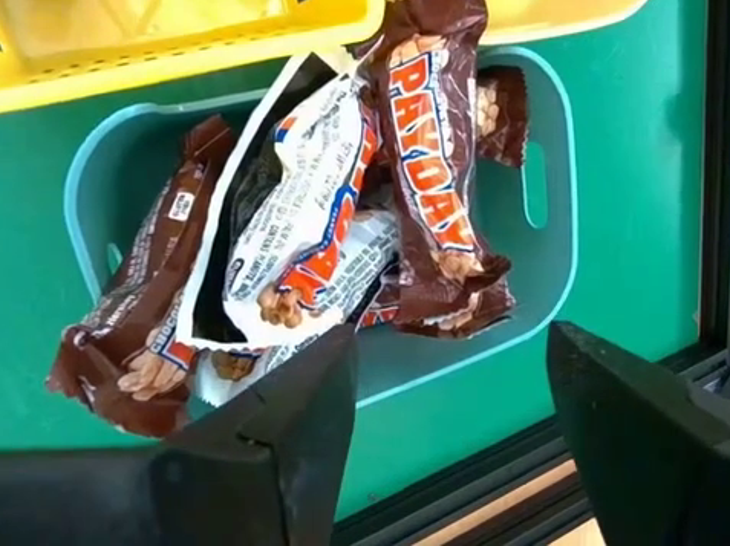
end effector centering move for the yellow bin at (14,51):
0.128 metres to the left, 0.066 metres up
the yellow bin forward offset from the gripper tips along the gripper's pointing direction:
0.067 metres
